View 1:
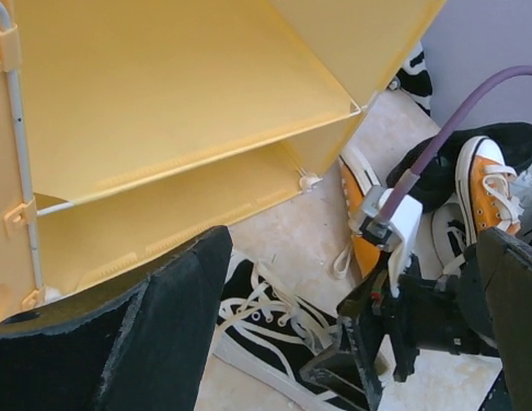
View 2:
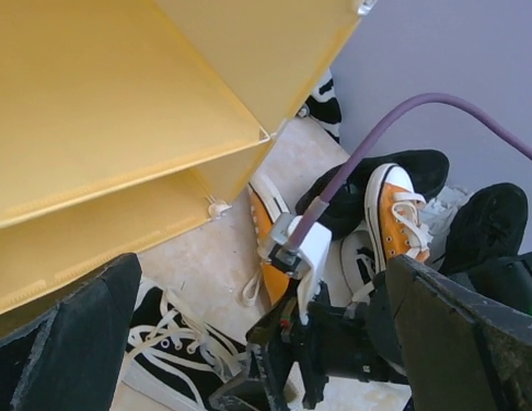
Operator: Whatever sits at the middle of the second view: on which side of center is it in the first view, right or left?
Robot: right
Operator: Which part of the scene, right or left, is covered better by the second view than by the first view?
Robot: right
